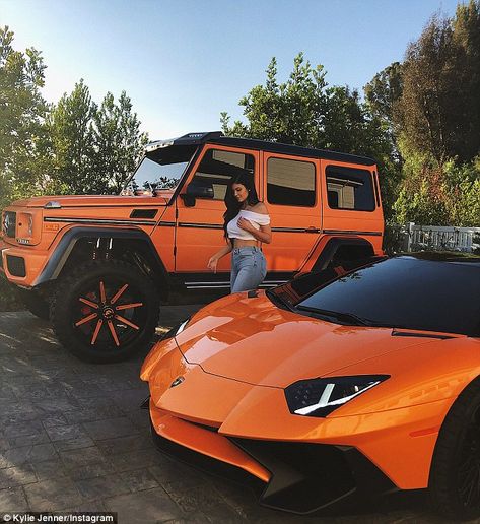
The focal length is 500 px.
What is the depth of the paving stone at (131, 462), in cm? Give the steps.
Edge pixels: (108, 461), (155, 455)
Actual size ≈ 26.0 cm
Apparent size = √((155 - 108)² + (461 - 455)²) = 47 px
Depth = focal length × actual size / apparent size = 500 × 26.0 / 47 = 276.6 cm
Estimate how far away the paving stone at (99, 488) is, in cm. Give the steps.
Edge pixels: (76, 490), (126, 482)
Actual size ≈ 24.9 cm
Apparent size = √((126 - 76)² + (490 - 482)²) = 51 px
Depth = focal length × actual size / apparent size = 500 × 24.9 / 51 = 244.1 cm
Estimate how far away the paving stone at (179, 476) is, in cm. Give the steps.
Edge pixels: (151, 466), (205, 490)
Actual size ≈ 30.8 cm
Apparent size = √((205 - 151)² + (490 - 466)²) = 59 px
Depth = focal length × actual size / apparent size = 500 × 30.8 / 59 = 261.0 cm
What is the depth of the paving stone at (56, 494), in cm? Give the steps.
Edge pixels: (25, 495), (81, 494)
Actual size ≈ 26.7 cm
Apparent size = √((81 - 25)² + (495 - 494)²) = 56 px
Depth = focal length × actual size / apparent size = 500 × 26.7 / 56 = 238.4 cm
